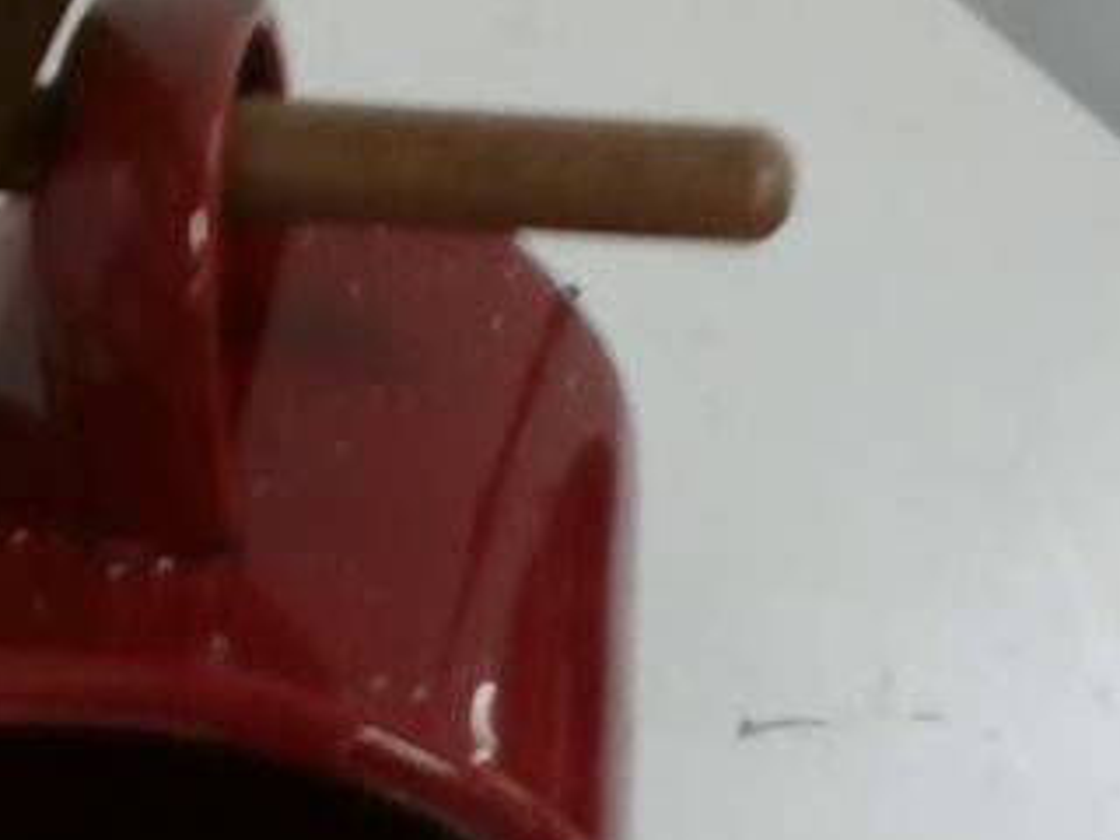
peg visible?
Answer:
yes
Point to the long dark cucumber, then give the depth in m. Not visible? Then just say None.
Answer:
None
